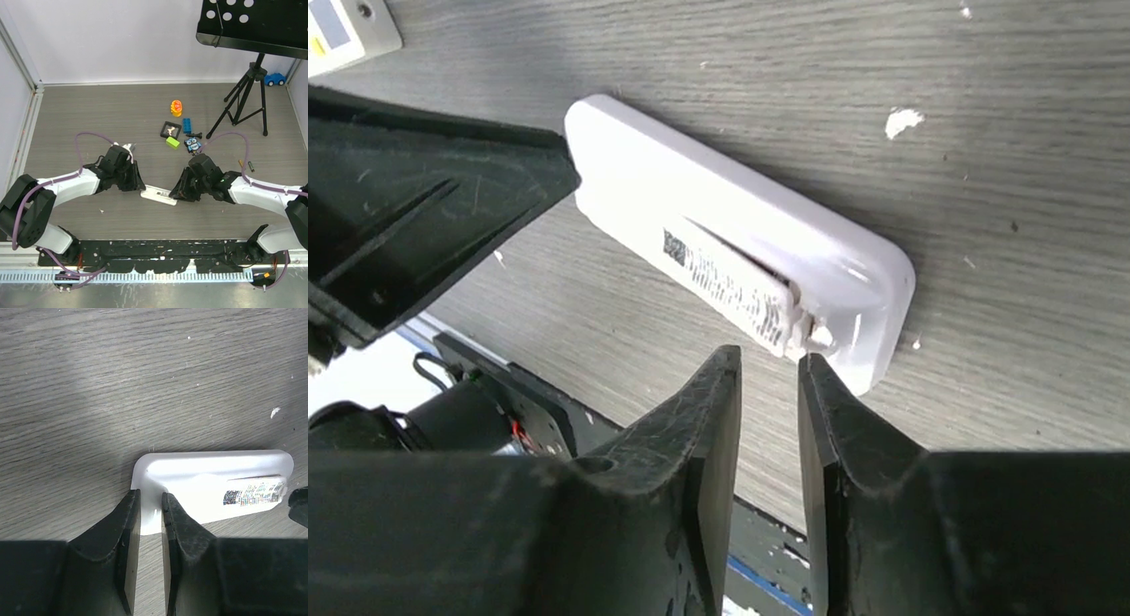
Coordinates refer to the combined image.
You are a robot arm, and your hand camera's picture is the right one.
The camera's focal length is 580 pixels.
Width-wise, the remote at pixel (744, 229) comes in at 4.1 cm.
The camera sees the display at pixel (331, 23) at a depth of 27.5 cm.
